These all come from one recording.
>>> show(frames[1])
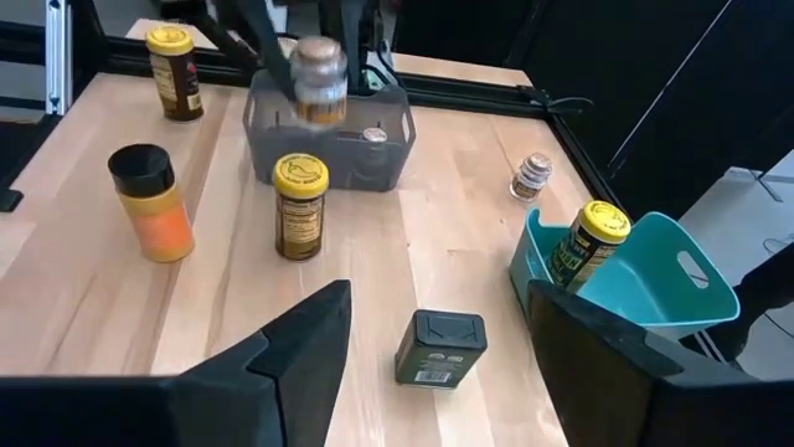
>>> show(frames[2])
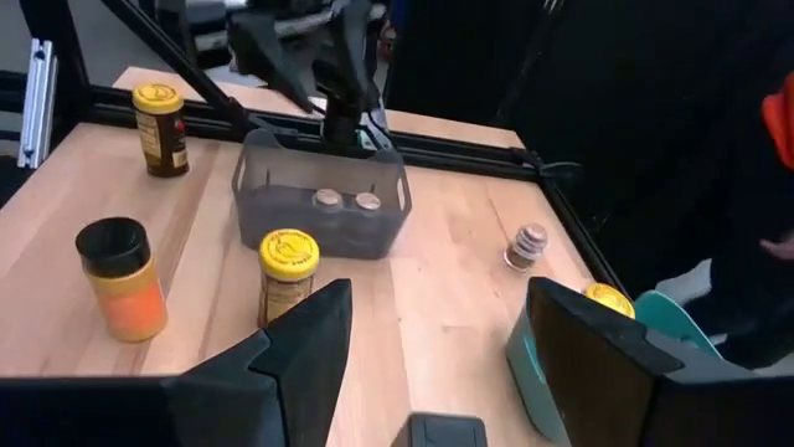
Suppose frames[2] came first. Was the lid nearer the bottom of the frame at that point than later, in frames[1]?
yes
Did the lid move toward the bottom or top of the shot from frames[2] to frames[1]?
top
